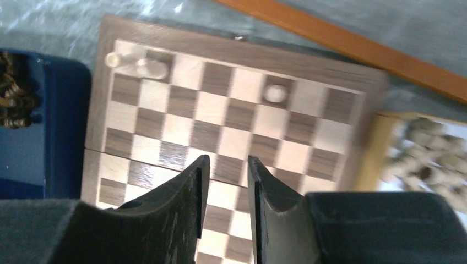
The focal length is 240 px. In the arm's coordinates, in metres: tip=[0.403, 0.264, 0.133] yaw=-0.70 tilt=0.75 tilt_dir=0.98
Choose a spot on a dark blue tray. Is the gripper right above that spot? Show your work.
Dark blue tray: at (50, 159)
Going straight down, the gripper lands at: (242, 137)
Gap right in the picture ≈ -0.191 m
Gap up in the picture ≈ -0.022 m
Picture right, in the arm's axes = (cos(yaw), sin(yaw)) = (cos(-0.70), sin(-0.70)) = (0.765, -0.644)
Picture up, in the arm's axes = (-sin(yaw), cos(yaw)) = (0.644, 0.765)
Move = gap right × picture right + gap up × picture up = -0.191 × (0.765, -0.644) + (-0.022) × (0.644, 0.765) = (-0.160, 0.106) m
Goal = tip + move = (0.403, 0.264) + (-0.160, 0.106) = (0.243, 0.370) m
Length of the move = √((-0.160)² + 0.106²) = 0.192 m
Lined up (within 0.02 m)? 0.192 ≥ 0.02, so no
